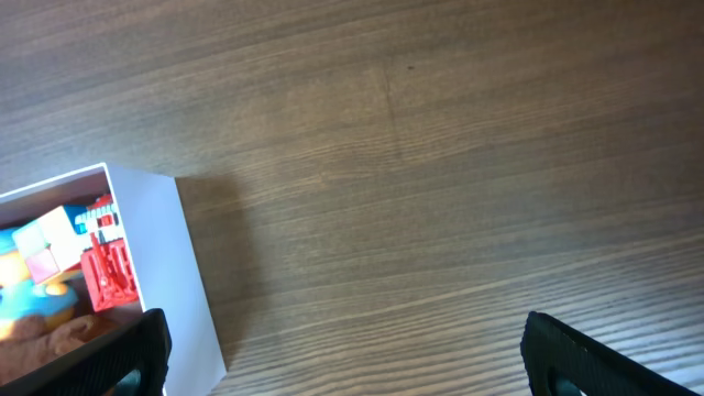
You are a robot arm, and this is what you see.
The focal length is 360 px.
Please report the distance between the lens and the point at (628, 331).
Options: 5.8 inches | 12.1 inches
12.1 inches
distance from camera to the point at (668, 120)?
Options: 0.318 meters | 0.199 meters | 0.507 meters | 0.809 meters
0.318 meters
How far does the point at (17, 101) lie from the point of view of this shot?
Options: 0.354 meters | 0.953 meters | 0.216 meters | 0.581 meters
0.354 meters
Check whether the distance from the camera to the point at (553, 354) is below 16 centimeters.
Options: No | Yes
Yes
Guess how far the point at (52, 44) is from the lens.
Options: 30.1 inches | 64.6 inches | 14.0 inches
14.0 inches
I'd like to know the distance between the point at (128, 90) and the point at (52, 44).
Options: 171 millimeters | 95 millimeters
95 millimeters
